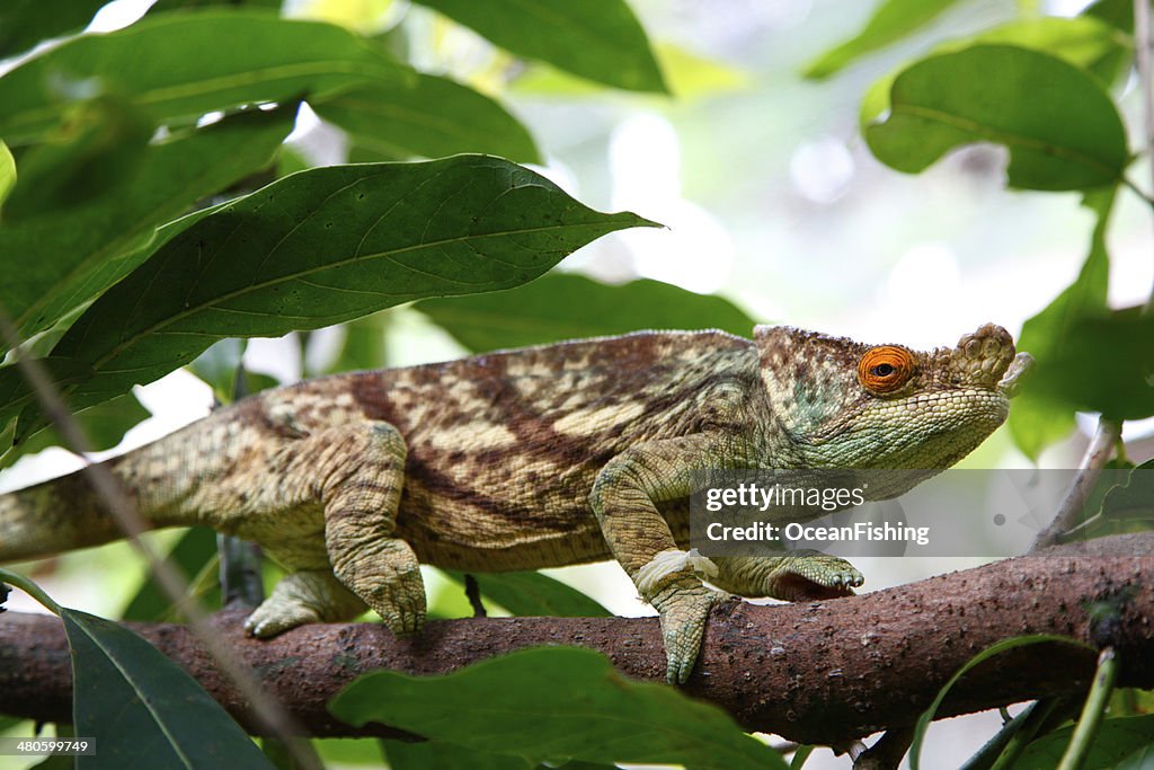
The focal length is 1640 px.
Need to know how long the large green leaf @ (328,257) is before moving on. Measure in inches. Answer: 7.5 inches
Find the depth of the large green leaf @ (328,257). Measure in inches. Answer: 18.6 inches
